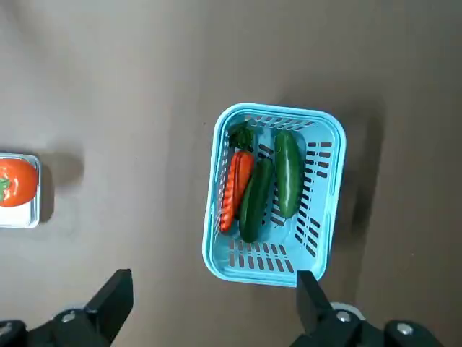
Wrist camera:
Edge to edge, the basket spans 19.9 cm.
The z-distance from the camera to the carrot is 52.8 cm.
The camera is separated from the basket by 55.2 cm.
